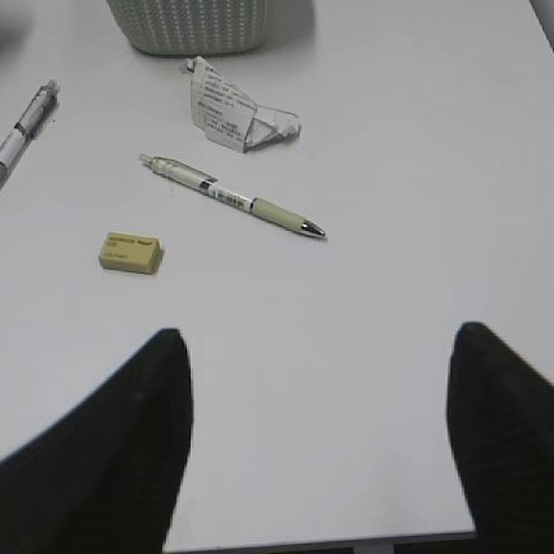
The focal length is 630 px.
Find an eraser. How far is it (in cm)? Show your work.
Pixel: (127, 252)
Edge pixels: (101, 249), (160, 257)
Apparent size = sqrt((160 - 101)**2 + (257 - 249)**2) = 60 px
Physical size ~ 3.6 cm
Depth = focal length * physical size / apparent size = 630 * 3.6 / 60 = 37.8 cm
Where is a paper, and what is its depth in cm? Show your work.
Pixel: (228, 116)
Edge pixels: (216, 141), (245, 94)
Apparent size = sqrt((245 - 216)**2 + (141 - 94)**2) = 55 px
Physical size ~ 4.1 cm
Depth = focal length * physical size / apparent size = 630 * 4.1 / 55 = 47.0 cm
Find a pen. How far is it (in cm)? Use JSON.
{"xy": [40, 105], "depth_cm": 47.6}
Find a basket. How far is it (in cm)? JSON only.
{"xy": [179, 4], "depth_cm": 48.4}
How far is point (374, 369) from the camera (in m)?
0.37
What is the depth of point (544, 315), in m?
0.40
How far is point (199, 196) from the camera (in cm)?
44.1
